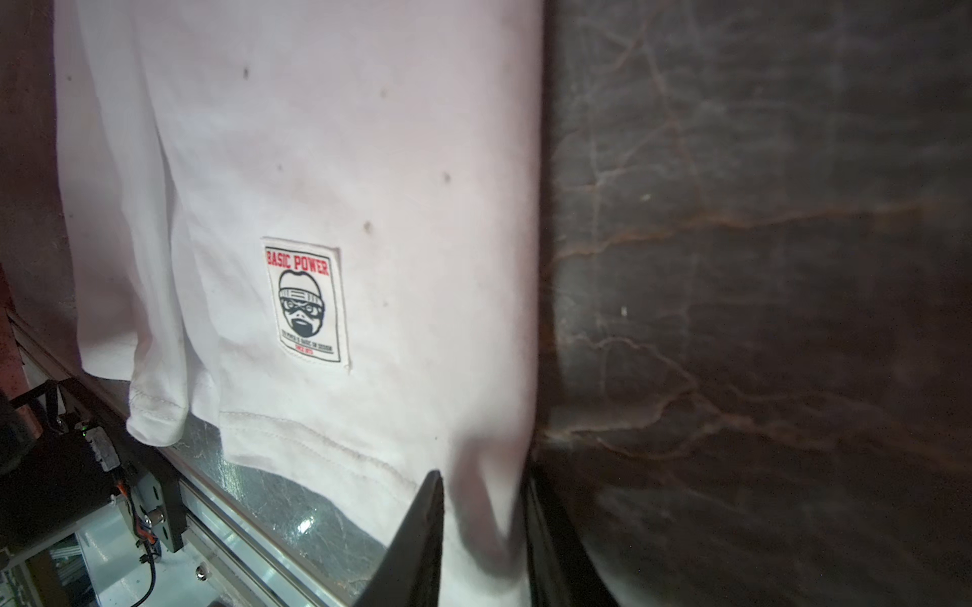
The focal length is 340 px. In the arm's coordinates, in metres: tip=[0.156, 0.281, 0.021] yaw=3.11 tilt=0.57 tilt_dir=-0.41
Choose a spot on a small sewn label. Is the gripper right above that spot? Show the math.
Small sewn label: at (301, 266)
Where the gripper would land: (481, 484)
Error right in the image ≈ -0.061 m
Error up in the image ≈ 0.054 m
Image right, in the arm's axes = (cos(yaw), sin(yaw)) = (cos(3.11), sin(3.11)) = (-1.000, 0.032)
Image up, in the arm's axes = (-sin(yaw), cos(yaw)) = (-0.032, -1.000)
Move = error right × image right + error up × image up = -0.061 × (-1.000, 0.032) + 0.054 × (-0.032, -1.000) = (0.059, -0.056) m
New position = tip + move = (0.156, 0.281) + (0.059, -0.056) = (0.215, 0.225) m
Length of the move = √(0.059² + (-0.056)²) = 0.081 m
Lined up (within 0.02 m)? 0.081 ≥ 0.02, so no
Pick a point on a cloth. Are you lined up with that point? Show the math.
Cloth: at (298, 150)
Where the gripper would land: (481, 484)
Error right in the image ≈ -0.054 m
Error up in the image ≈ 0.085 m
Image right, in the arm's axes = (cos(yaw), sin(yaw)) = (cos(3.11), sin(3.11)) = (-1.000, 0.032)
Image up, in the arm's axes = (-sin(yaw), cos(yaw)) = (-0.032, -1.000)
Move = error right × image right + error up × image up = -0.054 × (-1.000, 0.032) + 0.085 × (-0.032, -1.000) = (0.051, -0.087) m
New position = tip + move = (0.156, 0.281) + (0.051, -0.087) = (0.207, 0.194) m
Length of the move = √(0.051² + (-0.087)²) = 0.101 m
Lined up (within 0.02 m)? 0.101 ≥ 0.02, so no
